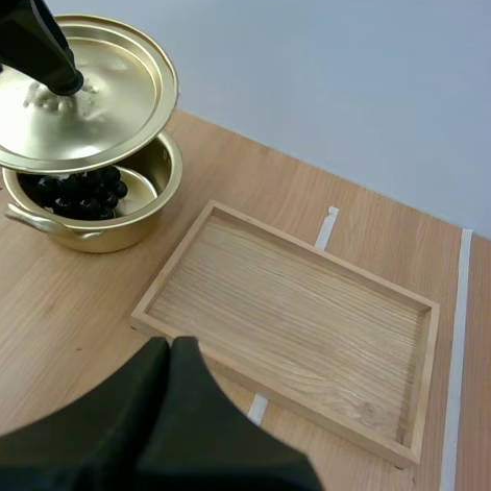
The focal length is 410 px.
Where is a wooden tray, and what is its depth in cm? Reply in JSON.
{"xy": [283, 238], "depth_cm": 42.2}
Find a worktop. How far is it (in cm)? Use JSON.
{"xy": [8, 324], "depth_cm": 35.2}
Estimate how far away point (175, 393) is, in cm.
8.1
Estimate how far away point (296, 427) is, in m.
0.34
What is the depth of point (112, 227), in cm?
34.1
